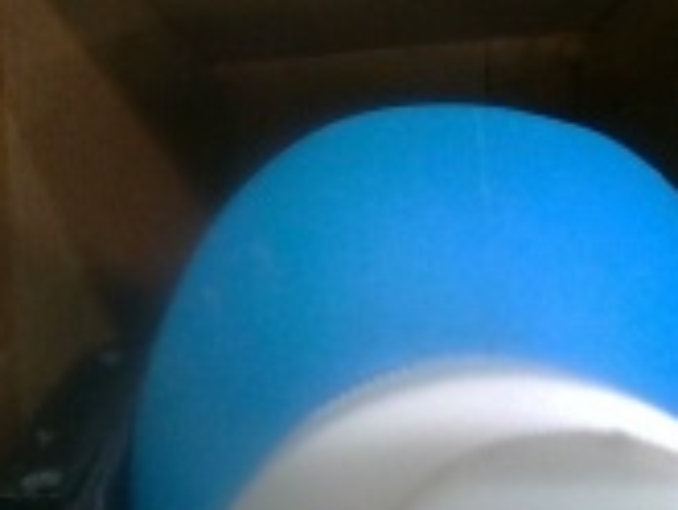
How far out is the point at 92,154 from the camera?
4.31 inches

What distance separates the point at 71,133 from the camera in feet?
0.327

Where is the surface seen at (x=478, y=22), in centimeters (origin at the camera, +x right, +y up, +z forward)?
(3.0, 5.0, 20.1)

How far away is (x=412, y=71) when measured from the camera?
0.225 meters

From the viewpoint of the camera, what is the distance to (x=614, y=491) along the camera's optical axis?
5.3 cm

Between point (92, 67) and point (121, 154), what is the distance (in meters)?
0.019

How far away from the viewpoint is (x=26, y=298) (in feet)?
0.279

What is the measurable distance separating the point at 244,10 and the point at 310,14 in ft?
0.052

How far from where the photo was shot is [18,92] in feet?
0.281

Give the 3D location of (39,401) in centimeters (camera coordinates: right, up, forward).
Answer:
(-3.0, -1.4, 8.7)

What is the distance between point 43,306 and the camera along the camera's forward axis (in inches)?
3.50

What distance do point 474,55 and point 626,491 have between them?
0.596ft

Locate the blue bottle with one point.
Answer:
(441,339)

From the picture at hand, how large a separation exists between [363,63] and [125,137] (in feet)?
0.344

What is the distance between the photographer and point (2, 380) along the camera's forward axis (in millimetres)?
78
